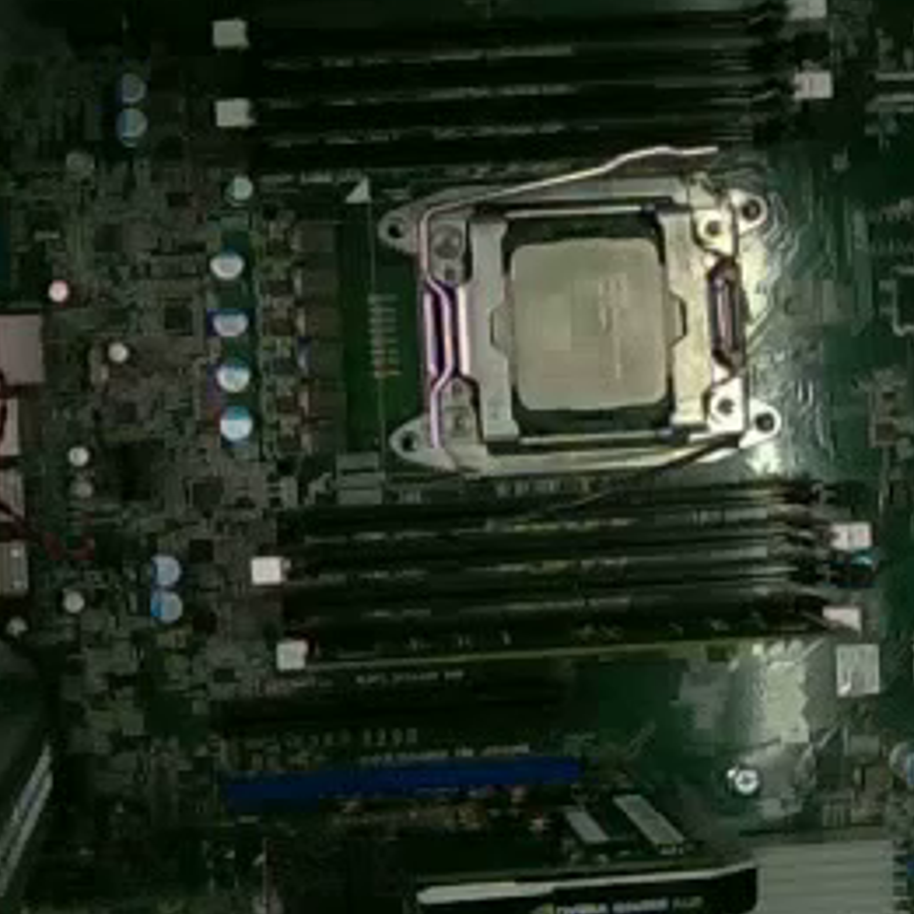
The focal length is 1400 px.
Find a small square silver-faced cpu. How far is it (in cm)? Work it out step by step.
Pixel: (586, 299)
Edge pixels: (423, 323), (748, 306)
Span in the image = √((748 - 423)² + (323 - 306)²) = 325 px
True span ≈ 8.5 cm
Depth = focal length × true span / span in the image = 1400 × 8.5 / 325 = 36.6 cm
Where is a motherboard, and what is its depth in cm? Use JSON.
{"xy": [523, 457], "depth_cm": 36.0}
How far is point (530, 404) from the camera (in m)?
0.36
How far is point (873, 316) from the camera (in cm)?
36.5
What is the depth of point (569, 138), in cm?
36.1
